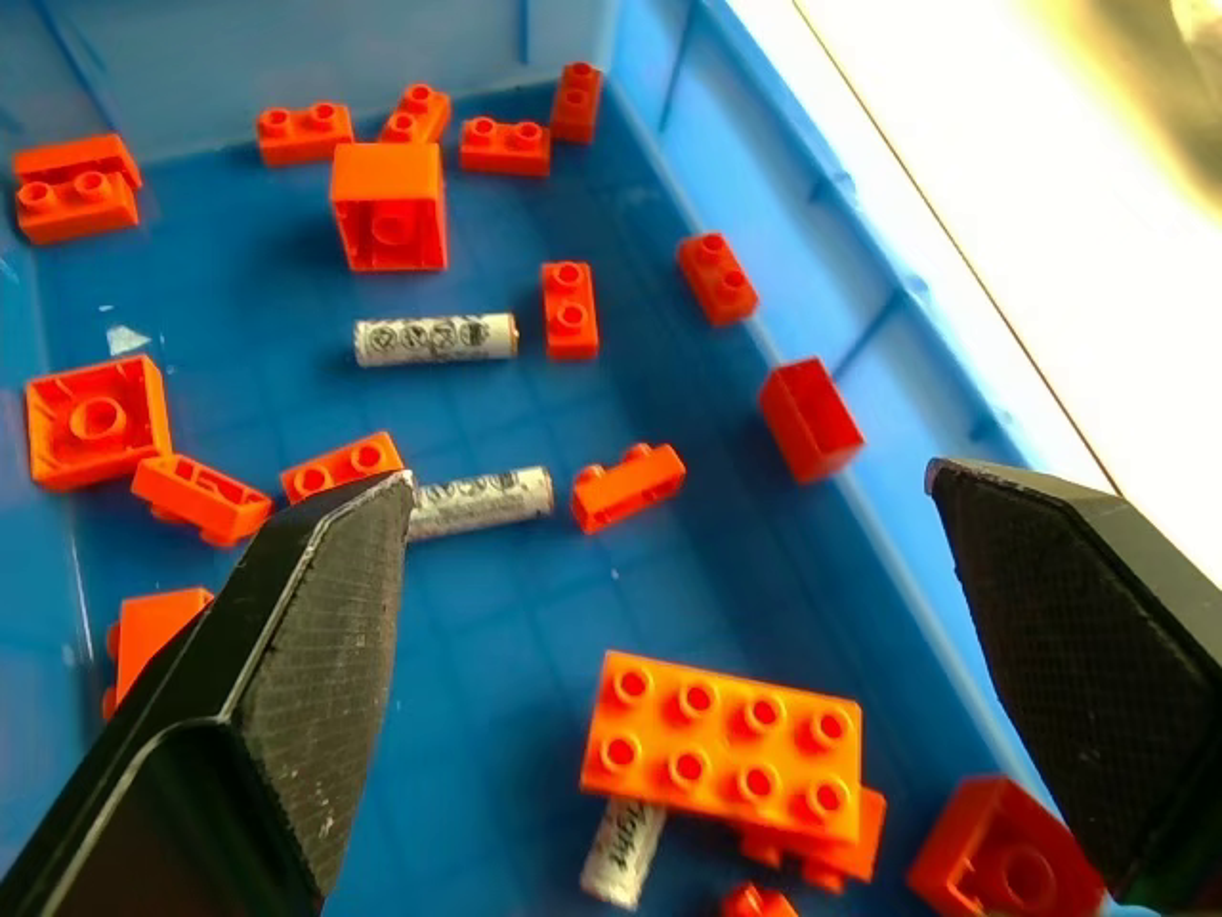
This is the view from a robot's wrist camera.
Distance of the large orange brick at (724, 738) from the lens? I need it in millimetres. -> 163
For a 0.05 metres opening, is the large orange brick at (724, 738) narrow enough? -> Yes
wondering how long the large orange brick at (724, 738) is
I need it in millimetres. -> 59
